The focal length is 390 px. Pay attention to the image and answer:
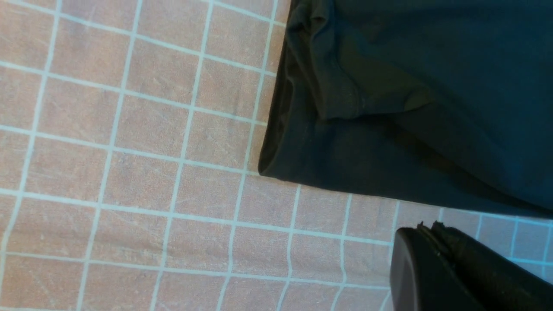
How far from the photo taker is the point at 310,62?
299 millimetres

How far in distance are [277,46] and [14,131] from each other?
19.4 cm

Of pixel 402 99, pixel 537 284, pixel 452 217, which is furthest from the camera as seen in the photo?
pixel 452 217

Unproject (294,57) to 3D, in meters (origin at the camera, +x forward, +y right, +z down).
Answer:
(0.303, 0.013, -0.080)

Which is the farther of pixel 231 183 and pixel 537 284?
pixel 231 183

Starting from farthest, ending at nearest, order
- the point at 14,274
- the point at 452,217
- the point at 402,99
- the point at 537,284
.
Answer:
the point at 452,217, the point at 402,99, the point at 14,274, the point at 537,284

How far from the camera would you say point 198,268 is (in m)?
0.295

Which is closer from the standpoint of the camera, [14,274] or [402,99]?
[14,274]

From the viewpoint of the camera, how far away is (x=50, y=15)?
0.848ft

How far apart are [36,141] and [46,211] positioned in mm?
48

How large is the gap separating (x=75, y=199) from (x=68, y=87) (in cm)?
7.6

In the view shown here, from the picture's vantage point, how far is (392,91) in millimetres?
303

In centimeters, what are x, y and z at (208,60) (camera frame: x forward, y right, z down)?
(29.5, -5.2, -7.5)

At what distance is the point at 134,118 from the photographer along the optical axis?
27.8 centimetres

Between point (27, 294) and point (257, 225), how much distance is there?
16.3 centimetres

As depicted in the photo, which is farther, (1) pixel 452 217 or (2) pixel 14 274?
(1) pixel 452 217

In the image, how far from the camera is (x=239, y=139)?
0.304m

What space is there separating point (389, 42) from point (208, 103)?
0.500 ft

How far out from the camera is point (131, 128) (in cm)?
27.8

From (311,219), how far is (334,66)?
0.125 metres

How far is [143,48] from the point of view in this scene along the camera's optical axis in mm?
278

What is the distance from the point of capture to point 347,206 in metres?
0.337

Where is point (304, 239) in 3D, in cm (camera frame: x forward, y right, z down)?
(32.5, 2.2, 6.6)
